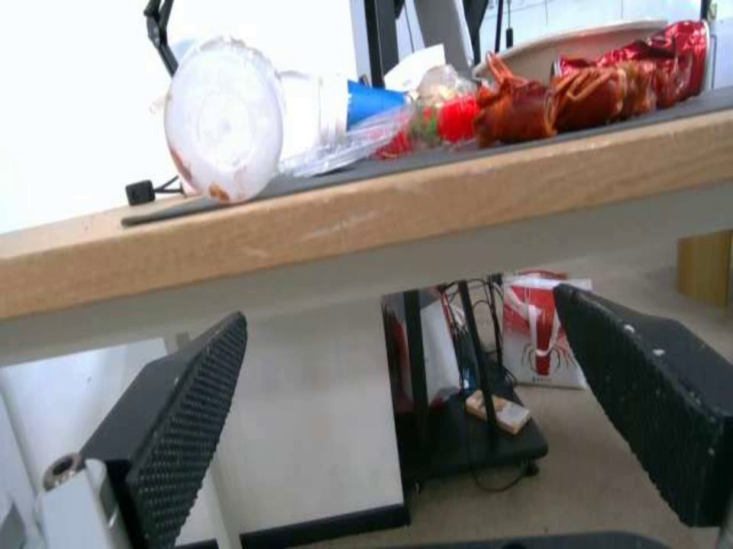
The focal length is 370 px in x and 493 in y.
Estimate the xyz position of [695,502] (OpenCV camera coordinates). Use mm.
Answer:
(64, 32, 73)

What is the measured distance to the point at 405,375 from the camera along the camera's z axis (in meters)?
1.227

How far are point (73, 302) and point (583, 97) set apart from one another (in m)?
0.285

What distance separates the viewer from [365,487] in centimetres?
99.3

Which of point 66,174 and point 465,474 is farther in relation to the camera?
point 465,474

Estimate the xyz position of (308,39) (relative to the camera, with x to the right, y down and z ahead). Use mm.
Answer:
(-122, -366, 736)

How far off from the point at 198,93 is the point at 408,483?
1.034 m

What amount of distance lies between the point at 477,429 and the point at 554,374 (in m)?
0.436

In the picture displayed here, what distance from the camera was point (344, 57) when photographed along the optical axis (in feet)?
2.427

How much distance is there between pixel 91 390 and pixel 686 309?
2.359m

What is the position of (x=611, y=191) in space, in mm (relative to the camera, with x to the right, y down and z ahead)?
(112, -32, 172)

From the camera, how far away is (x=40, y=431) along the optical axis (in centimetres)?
93.0

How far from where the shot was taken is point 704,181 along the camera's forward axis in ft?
0.566

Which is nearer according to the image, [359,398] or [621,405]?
[621,405]

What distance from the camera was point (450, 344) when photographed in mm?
1193

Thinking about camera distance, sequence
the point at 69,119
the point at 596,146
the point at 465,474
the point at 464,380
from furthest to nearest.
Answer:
the point at 464,380 > the point at 465,474 > the point at 69,119 > the point at 596,146

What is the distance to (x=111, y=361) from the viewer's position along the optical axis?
896mm

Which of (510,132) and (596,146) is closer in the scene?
(596,146)

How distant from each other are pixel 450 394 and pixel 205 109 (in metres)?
1.176

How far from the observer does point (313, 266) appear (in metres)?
0.181

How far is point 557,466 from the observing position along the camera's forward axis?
109.9 centimetres

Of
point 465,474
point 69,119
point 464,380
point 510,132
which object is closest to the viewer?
point 510,132

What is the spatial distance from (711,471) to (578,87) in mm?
195
